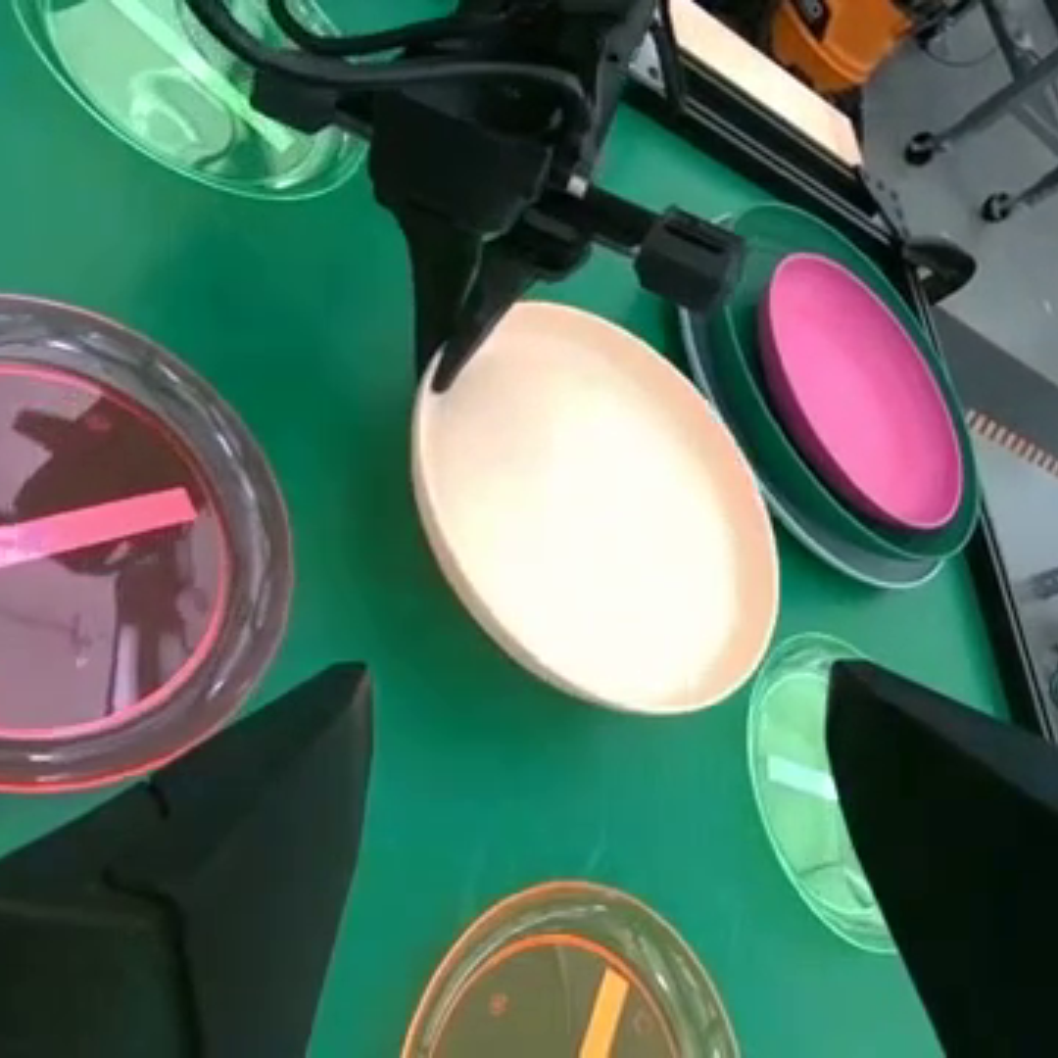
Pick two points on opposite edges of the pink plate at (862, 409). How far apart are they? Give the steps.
Actual size: about 18.6 cm
Edges: (770, 277), (948, 522)
Size in the image = sqrt((948 - 770)^2 + (522 - 277)^2) = 303 px
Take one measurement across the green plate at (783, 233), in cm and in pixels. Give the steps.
Actual size: about 24.1 cm
Edges: (747, 213), (919, 557)
Size in the image = sqrt((919 - 747)^2 + (557 - 213)^2) = 385 px
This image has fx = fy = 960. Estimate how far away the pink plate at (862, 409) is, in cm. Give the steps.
Depth = focal length * actual size / size in the image = 960 * 18.6 / 303 = 58.9 cm
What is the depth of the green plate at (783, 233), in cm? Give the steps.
Depth = focal length * actual size / size in the image = 960 * 24.1 / 385 = 60.1 cm
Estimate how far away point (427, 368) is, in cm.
36.5
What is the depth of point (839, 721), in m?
0.10
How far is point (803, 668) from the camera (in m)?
0.50
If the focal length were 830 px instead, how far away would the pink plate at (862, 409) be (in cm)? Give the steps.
Depth = focal length * actual size / size in the image = 830 * 18.6 / 303 = 51.0 cm
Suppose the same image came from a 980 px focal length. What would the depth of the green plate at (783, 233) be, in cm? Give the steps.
Depth = focal length * actual size / size in the image = 980 * 24.1 / 385 = 61.3 cm
